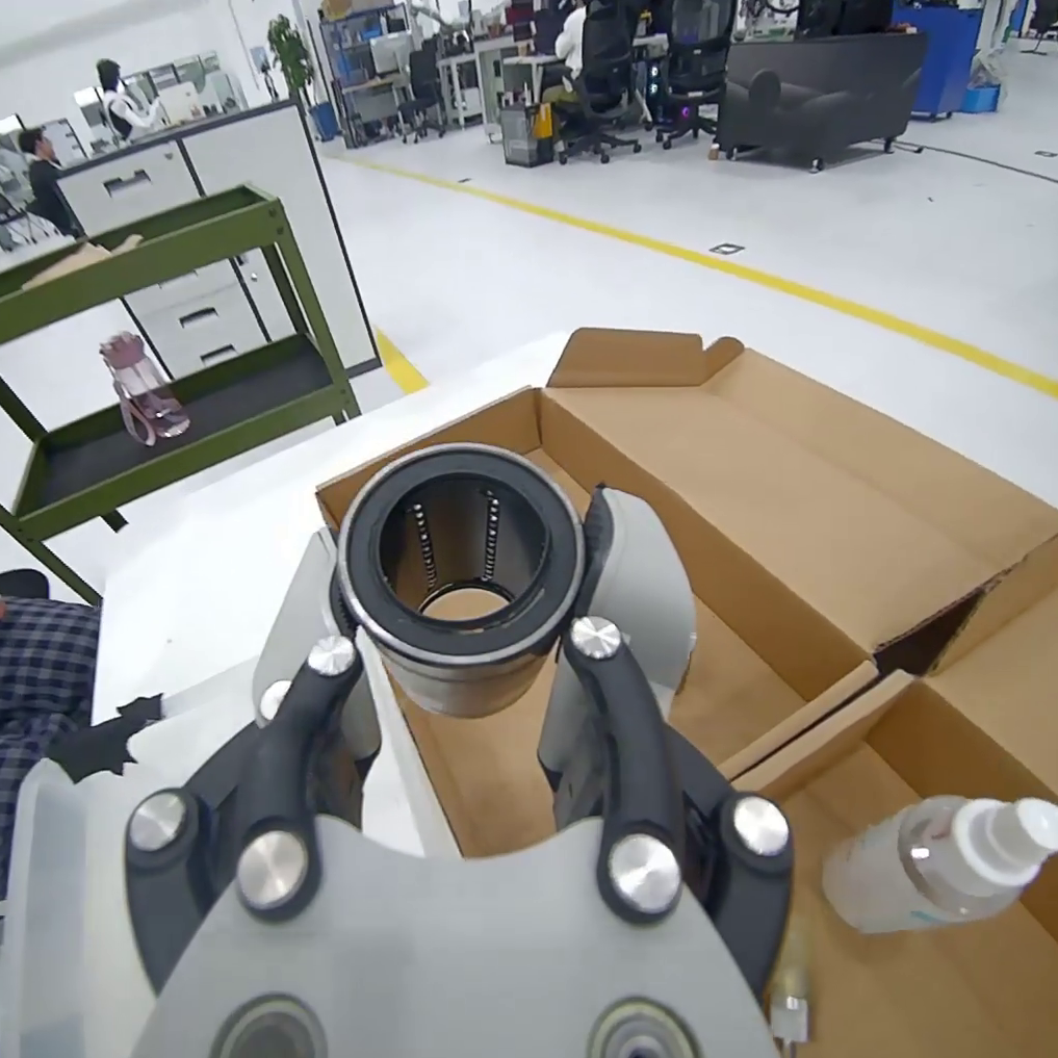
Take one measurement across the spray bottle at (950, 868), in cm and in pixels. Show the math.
True size ≈ 4.1 cm
Endpoints: (938, 795), (960, 924)
Size in pixels = √((960 - 938)² + (924 - 795)²) = 131 px
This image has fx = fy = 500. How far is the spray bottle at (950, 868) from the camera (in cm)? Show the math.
Depth = focal length · true size / size in pixels = 500 · 4.1 / 131 = 15.6 cm
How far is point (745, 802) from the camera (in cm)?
6.9
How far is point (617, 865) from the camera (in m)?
0.056
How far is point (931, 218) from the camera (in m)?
2.086
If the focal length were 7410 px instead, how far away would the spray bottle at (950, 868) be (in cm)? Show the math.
Depth = focal length · true size / size in pixels = 7410 · 4.1 / 131 = 231.9 cm
